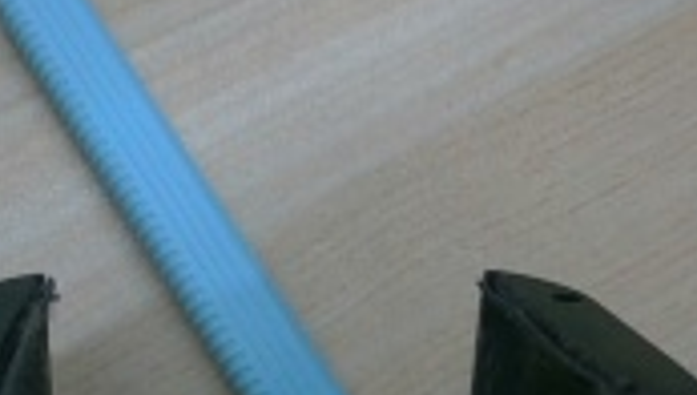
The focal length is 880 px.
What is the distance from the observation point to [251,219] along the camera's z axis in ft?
0.42

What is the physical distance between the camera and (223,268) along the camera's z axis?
12.0 centimetres

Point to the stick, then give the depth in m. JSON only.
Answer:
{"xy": [191, 243], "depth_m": 0.120}

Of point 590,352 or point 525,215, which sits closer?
point 590,352

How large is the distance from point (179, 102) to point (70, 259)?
2.9 cm

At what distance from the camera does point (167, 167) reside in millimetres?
121

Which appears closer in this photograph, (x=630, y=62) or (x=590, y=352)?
(x=590, y=352)

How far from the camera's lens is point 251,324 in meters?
0.12

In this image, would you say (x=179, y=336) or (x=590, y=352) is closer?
(x=590, y=352)

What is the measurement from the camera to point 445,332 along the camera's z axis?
5.21 inches

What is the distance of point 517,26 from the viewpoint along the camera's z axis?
5.84 inches

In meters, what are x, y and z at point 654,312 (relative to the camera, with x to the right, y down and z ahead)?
(0.046, 0.018, 0.141)

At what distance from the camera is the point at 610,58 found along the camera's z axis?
151mm

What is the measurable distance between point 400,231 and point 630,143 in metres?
0.04

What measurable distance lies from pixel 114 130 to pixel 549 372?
0.07 m

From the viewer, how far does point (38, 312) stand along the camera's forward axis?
0.09m

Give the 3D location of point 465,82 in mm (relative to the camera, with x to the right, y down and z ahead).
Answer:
(17, -18, 144)
